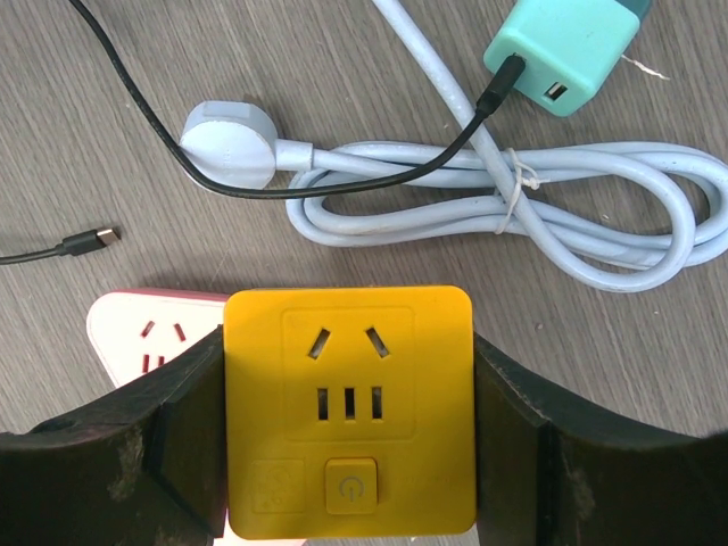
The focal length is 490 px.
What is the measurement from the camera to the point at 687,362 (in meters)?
0.21

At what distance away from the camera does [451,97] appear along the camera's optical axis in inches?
6.86

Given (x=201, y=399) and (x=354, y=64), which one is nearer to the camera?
(x=201, y=399)

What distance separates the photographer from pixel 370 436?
4.47 inches

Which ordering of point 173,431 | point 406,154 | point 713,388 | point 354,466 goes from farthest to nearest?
point 713,388 → point 406,154 → point 354,466 → point 173,431

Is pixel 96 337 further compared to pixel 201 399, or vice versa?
pixel 96 337

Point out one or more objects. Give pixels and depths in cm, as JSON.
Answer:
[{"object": "yellow cube socket adapter", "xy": [349, 410], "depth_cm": 11.4}, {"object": "strip", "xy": [149, 333], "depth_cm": 19.8}, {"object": "teal charger", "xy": [570, 50], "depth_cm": 16.6}, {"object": "white plug", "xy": [229, 141], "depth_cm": 17.7}]

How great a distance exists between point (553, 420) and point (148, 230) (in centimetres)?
19.9

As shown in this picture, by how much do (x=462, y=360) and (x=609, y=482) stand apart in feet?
0.19

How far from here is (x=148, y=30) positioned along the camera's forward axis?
8.23 inches

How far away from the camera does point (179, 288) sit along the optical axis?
22.7 centimetres

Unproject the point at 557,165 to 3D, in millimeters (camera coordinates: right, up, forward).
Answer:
(71, 39, 181)

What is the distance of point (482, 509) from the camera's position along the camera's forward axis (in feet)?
0.38

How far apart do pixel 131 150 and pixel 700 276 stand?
0.25m

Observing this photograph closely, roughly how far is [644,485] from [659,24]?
0.20 metres

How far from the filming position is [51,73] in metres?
0.21

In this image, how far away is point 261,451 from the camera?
0.11m

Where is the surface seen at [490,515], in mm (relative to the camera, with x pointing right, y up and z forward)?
(28, -54, 109)
